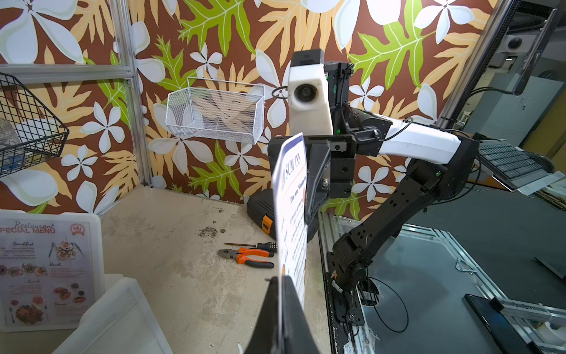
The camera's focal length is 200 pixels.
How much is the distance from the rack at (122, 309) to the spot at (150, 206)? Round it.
About 50 cm.
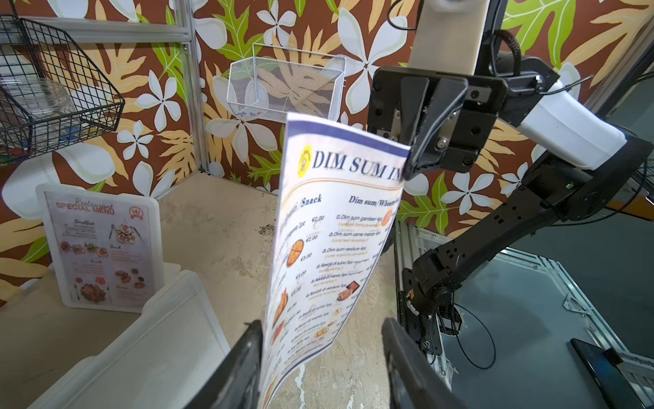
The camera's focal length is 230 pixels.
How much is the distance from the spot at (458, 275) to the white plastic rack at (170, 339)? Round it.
About 49 cm.
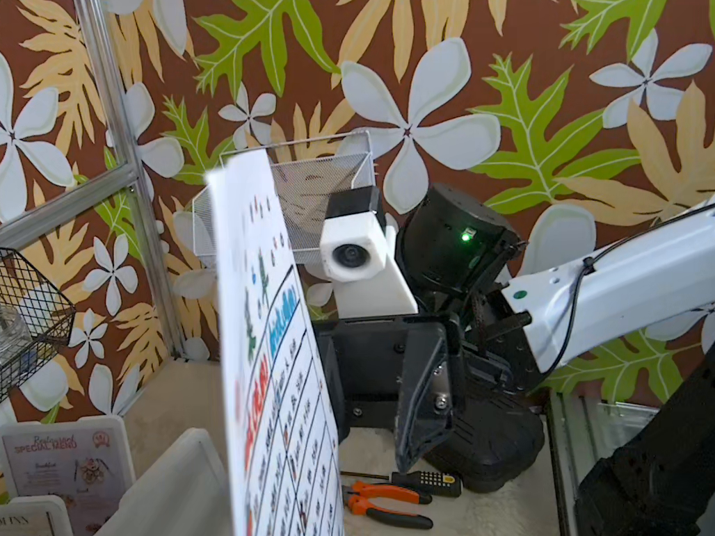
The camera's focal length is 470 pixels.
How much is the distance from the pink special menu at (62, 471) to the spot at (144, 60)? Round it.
About 62 cm.
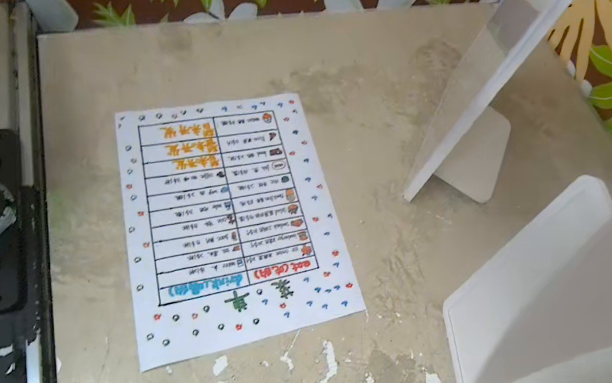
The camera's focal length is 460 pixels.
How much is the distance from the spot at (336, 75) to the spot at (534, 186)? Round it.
About 30 cm.
